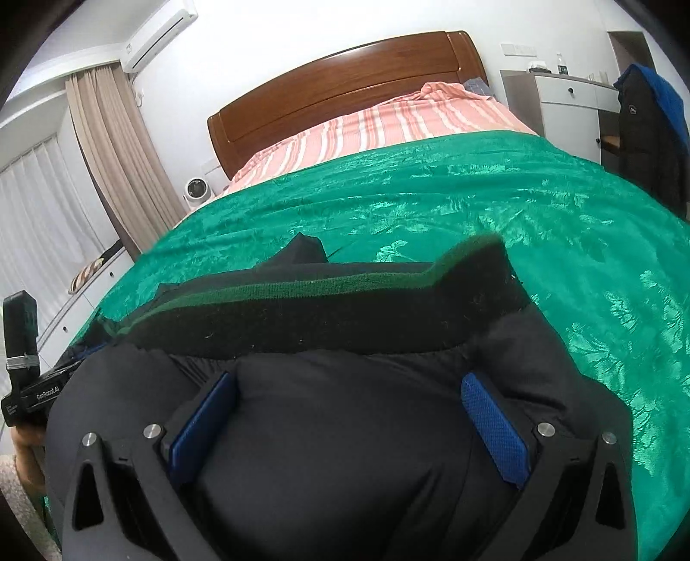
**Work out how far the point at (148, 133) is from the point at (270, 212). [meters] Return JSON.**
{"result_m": 2.180}

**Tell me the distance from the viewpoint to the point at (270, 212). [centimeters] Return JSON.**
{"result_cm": 47.1}

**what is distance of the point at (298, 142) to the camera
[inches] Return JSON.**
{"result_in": 44.8}

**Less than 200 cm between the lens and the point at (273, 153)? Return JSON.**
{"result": true}

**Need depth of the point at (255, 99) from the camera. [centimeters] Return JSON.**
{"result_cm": 124.0}

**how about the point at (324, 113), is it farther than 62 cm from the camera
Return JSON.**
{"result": true}

